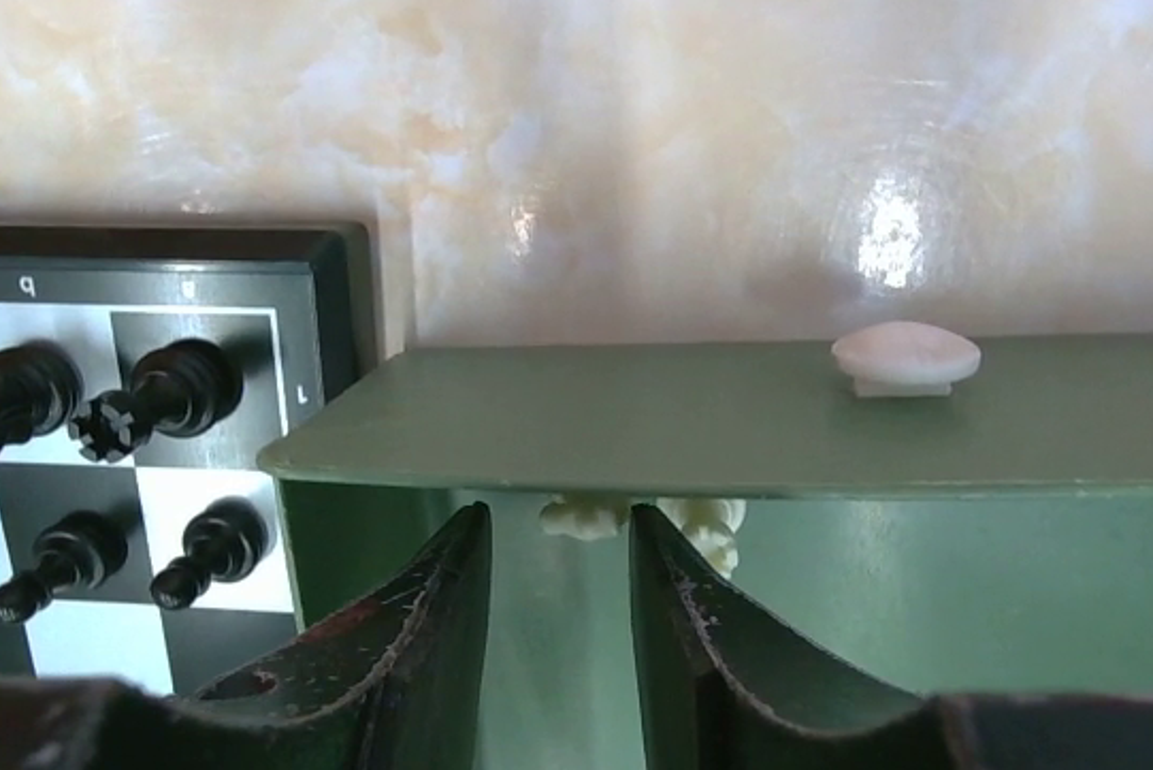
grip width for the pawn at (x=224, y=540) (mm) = 13
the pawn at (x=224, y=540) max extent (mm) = 23
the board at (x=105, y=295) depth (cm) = 16
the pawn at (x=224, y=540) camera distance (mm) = 162
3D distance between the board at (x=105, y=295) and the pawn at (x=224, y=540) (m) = 0.05
